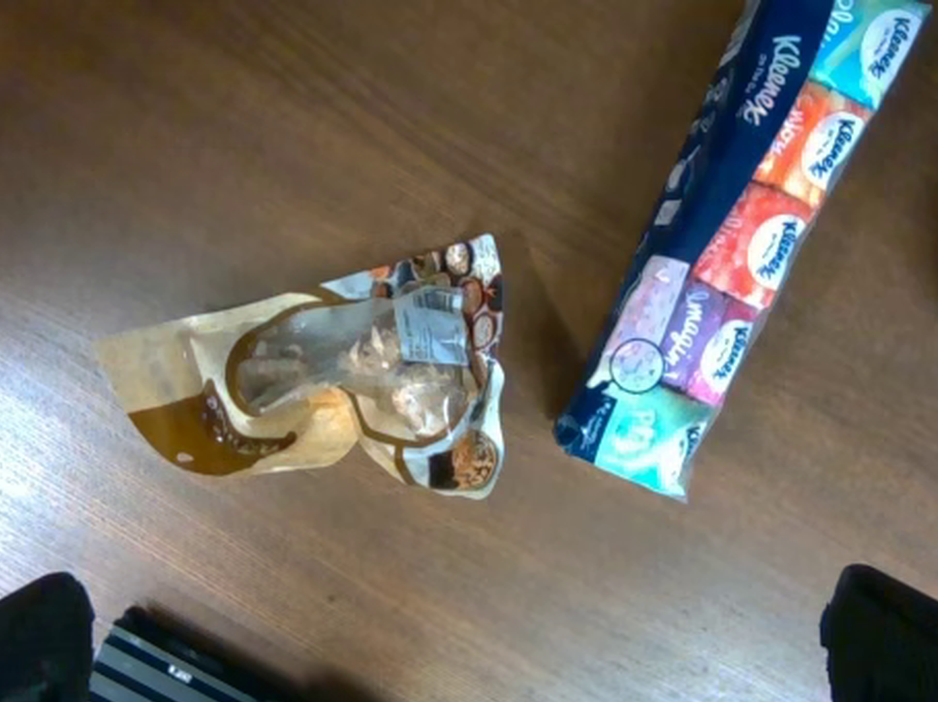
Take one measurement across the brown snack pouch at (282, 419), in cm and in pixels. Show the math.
Real size: about 17.6 cm
Edges: (160, 453), (497, 362)
Size in pixels = sqrt((497 - 160)^2 + (453 - 362)^2) = 349 px
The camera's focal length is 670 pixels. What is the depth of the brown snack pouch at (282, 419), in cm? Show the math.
Distance = focal length * real size / size in pixels = 670 * 17.6 / 349 = 33.8 cm
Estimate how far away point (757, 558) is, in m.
0.407
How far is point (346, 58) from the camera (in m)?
0.368
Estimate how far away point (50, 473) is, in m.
0.404
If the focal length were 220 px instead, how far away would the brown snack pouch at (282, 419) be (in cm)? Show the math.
Distance = focal length * real size / size in pixels = 220 * 17.6 / 349 = 11.1 cm
